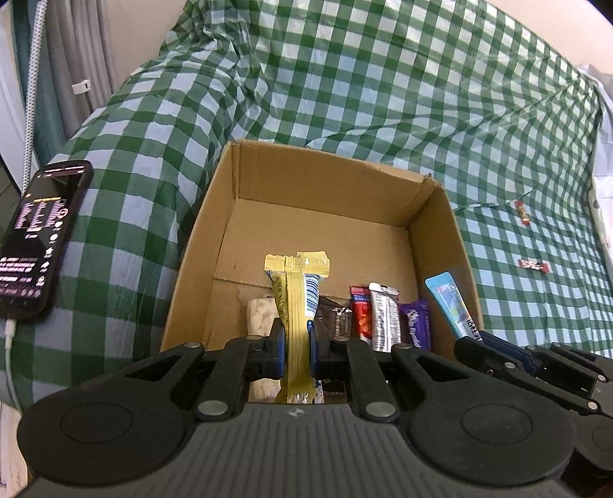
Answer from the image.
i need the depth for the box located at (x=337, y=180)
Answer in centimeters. About 37.0cm from the camera.
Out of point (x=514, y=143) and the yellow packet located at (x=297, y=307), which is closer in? The yellow packet located at (x=297, y=307) is closest.
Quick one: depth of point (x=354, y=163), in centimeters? 34.3cm from the camera.
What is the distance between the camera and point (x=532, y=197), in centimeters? 57.9cm, roughly.
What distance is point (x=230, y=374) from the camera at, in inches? Point (x=230, y=374) sits about 2.9in away.
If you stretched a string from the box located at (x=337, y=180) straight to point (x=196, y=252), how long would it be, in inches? 8.3in
